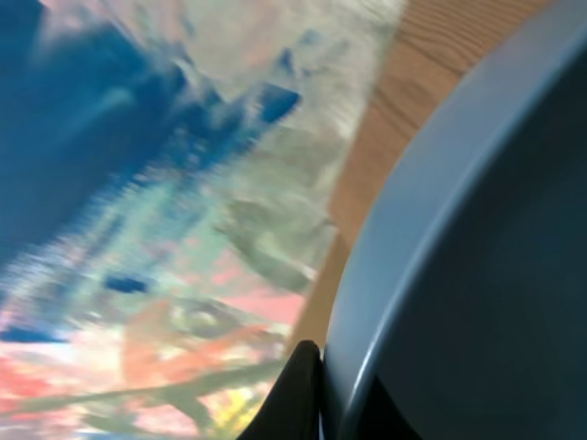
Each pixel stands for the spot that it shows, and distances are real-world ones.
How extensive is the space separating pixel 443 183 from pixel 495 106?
1.4cm

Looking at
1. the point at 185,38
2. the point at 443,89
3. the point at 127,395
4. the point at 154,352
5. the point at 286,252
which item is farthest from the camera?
the point at 127,395

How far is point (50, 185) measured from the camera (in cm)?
47.8

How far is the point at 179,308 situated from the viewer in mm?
680

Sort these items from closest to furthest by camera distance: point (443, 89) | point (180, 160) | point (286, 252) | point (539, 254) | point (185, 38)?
point (539, 254)
point (443, 89)
point (185, 38)
point (180, 160)
point (286, 252)

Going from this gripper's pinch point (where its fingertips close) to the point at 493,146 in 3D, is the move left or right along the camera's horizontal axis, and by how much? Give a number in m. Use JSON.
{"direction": "right", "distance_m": 0.021}

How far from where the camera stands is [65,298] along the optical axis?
591mm

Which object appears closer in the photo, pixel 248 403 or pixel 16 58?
pixel 16 58

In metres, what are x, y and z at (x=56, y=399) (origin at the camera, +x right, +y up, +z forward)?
(-0.414, -0.315, 0.731)

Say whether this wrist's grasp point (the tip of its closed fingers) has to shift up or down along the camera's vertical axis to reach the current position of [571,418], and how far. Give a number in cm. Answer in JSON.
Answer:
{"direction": "down", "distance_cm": 4.2}

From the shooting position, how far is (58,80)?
414mm

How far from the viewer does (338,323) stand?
3.06 inches

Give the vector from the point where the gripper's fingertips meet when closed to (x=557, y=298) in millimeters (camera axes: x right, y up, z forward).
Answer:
(80, 8, 28)

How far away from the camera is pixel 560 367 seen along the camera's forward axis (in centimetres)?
13.3

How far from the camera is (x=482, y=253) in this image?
0.360 feet

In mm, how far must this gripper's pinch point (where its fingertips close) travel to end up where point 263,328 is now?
723

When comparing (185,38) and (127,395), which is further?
(127,395)

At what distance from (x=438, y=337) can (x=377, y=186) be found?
390mm

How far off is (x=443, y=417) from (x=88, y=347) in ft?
2.241

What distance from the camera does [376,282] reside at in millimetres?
68

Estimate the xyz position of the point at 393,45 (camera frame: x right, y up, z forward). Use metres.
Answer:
(0.120, 0.210, 0.469)

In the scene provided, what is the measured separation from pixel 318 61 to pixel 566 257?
41.9 centimetres

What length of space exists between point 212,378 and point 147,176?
0.512 meters

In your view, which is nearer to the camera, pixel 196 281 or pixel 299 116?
pixel 299 116

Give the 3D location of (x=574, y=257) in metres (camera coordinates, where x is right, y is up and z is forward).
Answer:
(0.090, -0.012, 0.119)

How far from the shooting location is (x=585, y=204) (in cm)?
11.2

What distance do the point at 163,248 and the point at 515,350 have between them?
0.531 meters
